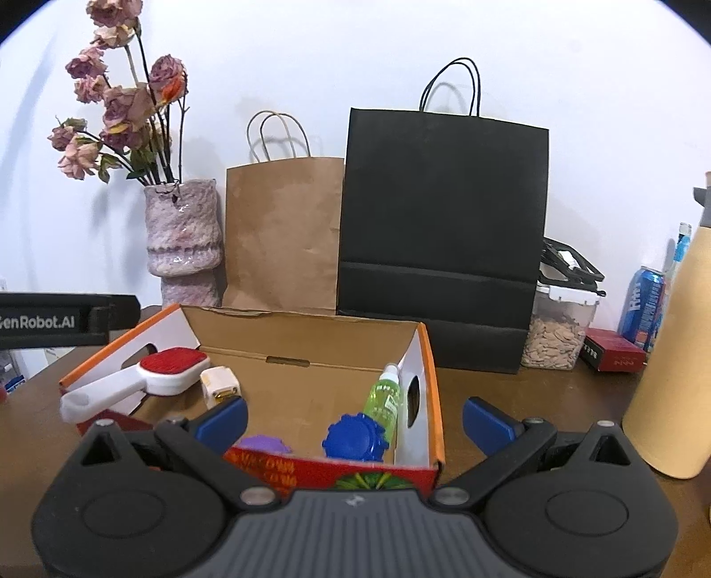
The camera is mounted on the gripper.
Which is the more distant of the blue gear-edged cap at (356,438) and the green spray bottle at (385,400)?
green spray bottle

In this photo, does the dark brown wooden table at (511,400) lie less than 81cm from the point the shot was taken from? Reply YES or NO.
YES

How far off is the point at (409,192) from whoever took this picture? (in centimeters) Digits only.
37.7

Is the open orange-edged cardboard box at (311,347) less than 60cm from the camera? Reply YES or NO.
YES

